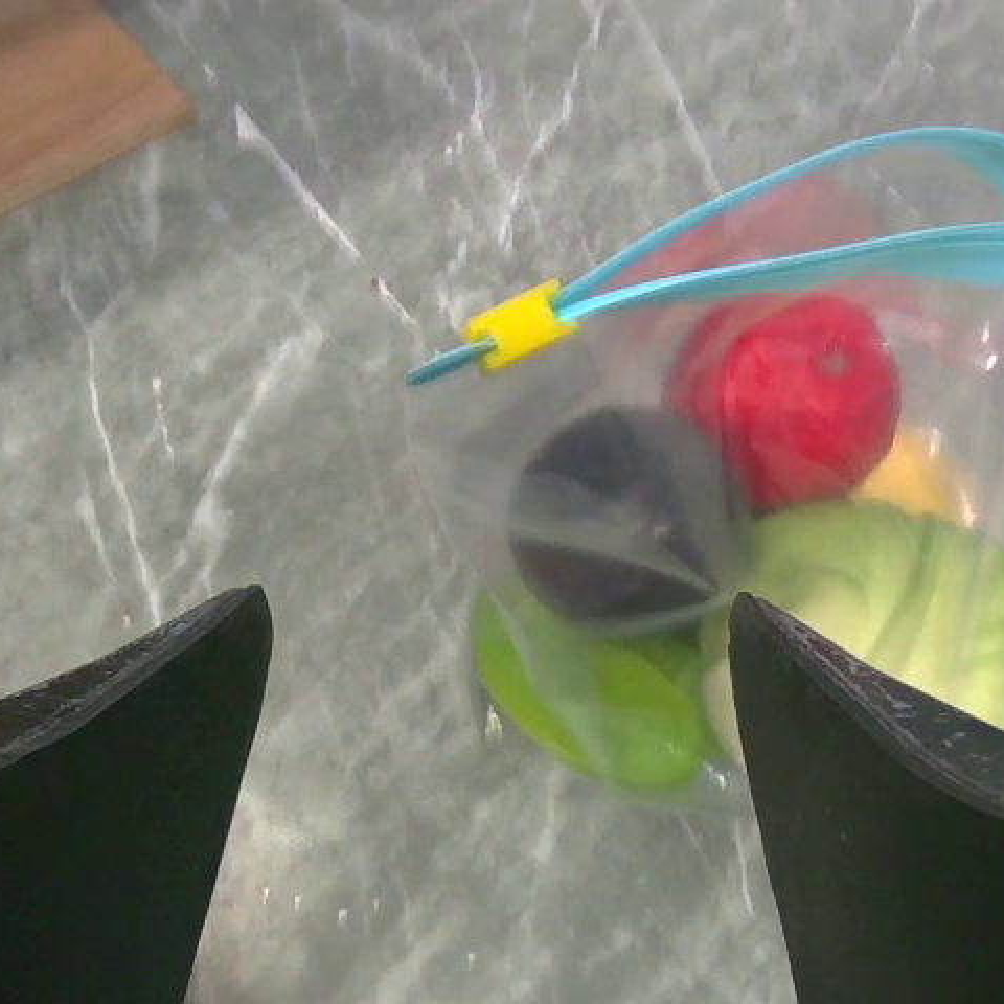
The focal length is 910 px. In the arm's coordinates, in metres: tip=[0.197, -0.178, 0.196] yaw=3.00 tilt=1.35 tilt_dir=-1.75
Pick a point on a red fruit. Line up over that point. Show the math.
Red fruit: at (787, 381)
Spot straight below the gripper: (426, 791)
Offset right in the image: about 0.085 m
Offset up in the image: about 0.093 m
Image right, in the arm's axes = (cos(yaw), sin(yaw)) = (cos(3.00), sin(3.00)) = (-0.990, 0.141)
Image up, in the arm's axes = (-sin(yaw), cos(yaw)) = (-0.141, -0.990)
Move = offset right * image right + offset up * image up = 0.085 * (-0.990, 0.141) + 0.093 * (-0.141, -0.990) = (-0.097, -0.080) m
New position = tip + move = (0.197, -0.178) + (-0.097, -0.080) = (0.100, -0.258) m
Length of the move = sqrt((-0.097)^2 + (-0.080)^2) = 0.126 m
Lined up before the move (within 0.02 m)? 0.126 >= 0.02, so no
